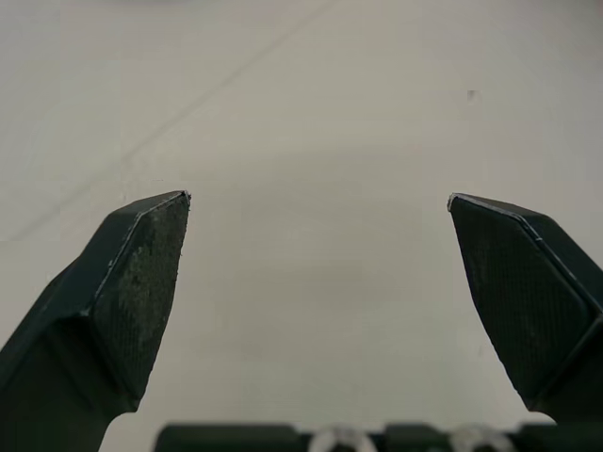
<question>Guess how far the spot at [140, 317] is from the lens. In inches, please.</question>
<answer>approx. 2.7 inches</answer>
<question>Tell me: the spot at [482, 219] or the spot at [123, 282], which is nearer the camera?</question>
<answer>the spot at [123, 282]</answer>
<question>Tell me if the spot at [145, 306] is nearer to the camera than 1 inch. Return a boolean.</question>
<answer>false</answer>
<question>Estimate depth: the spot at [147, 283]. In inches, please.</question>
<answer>approx. 2.8 inches</answer>
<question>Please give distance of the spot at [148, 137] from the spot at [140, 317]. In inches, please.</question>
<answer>approx. 9.1 inches</answer>
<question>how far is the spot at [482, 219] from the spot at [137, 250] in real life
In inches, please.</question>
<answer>approx. 2.8 inches</answer>
